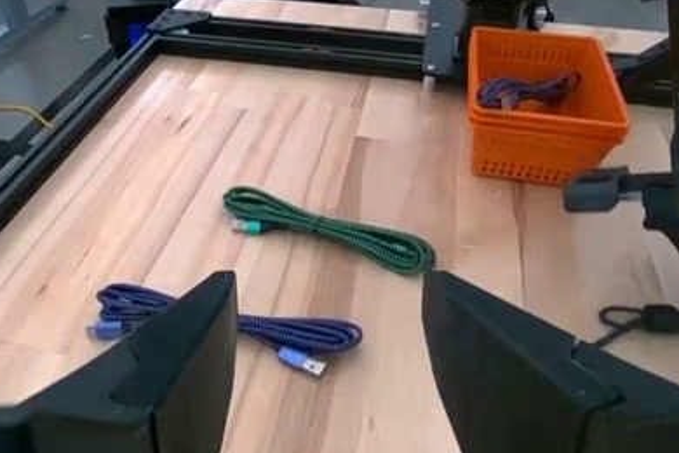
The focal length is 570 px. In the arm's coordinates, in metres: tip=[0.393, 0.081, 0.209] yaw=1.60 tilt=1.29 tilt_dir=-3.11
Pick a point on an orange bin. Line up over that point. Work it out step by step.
Orange bin: pixel (540, 143)
Where the gripper would land: below the picture
Error right in the picture ≈ 0.184 m
Error up in the picture ≈ 0.301 m
Picture right, in the arm's axes = (cos(yaw), sin(yaw)) = (cos(1.60), sin(1.60)) = (-0.029, 1.000)
Picture up, in the arm's axes = (-sin(yaw), cos(yaw)) = (-1.000, -0.029)
Move = error right × picture right + error up × picture up = 0.184 × (-0.029, 1.000) + 0.301 × (-1.000, -0.029) = (-0.306, 0.175) m
Target = tip + move = (0.393, 0.081) + (-0.306, 0.175) = (0.087, 0.256) m
Distance to move = √((-0.306)² + 0.175²) = 0.353 m
Already lined up (within 0.02 m)? 0.353 ≥ 0.02, so no
